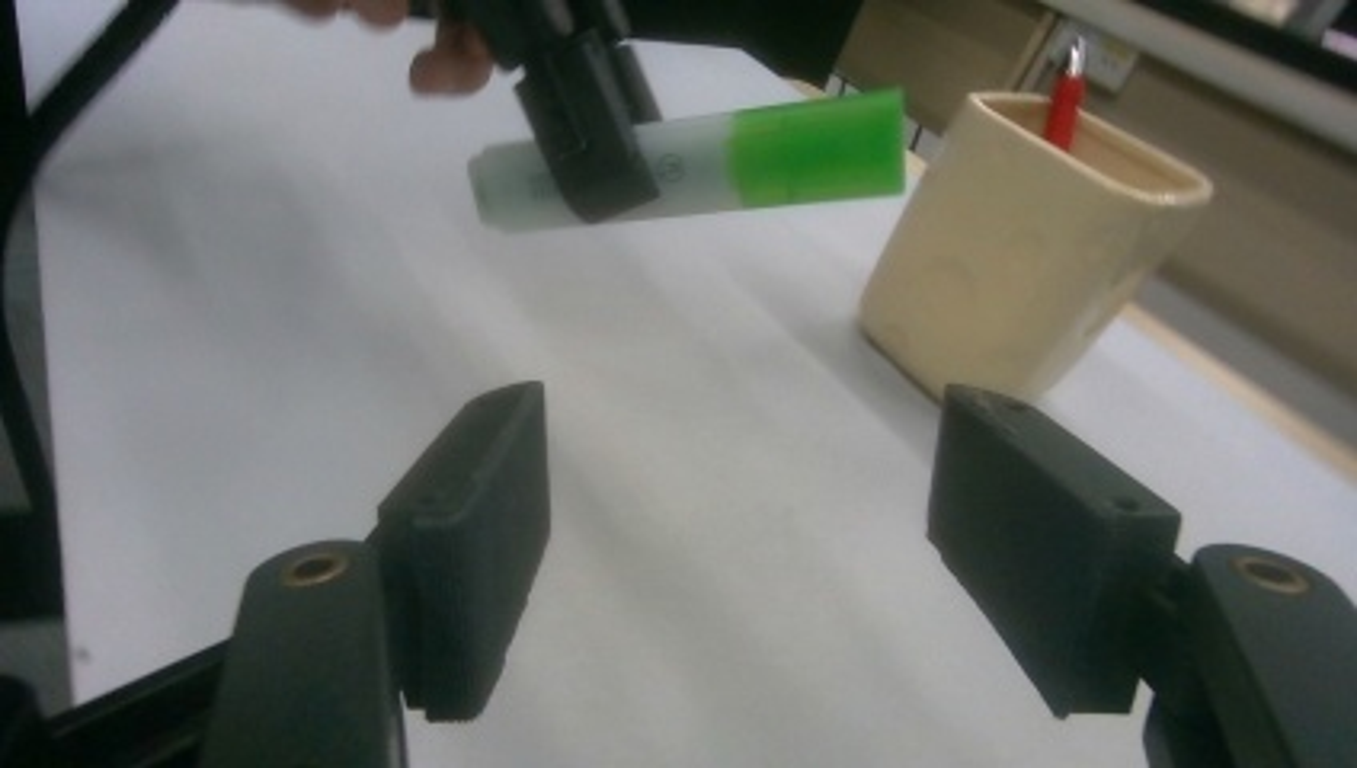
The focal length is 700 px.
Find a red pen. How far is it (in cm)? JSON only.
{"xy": [1067, 97], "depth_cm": 28.8}
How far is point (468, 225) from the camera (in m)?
0.304
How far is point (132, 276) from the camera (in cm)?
22.7
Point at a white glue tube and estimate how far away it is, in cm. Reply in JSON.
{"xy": [811, 152], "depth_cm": 16.5}
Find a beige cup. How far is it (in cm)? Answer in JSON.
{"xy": [1038, 228], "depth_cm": 24.7}
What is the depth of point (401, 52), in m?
0.412
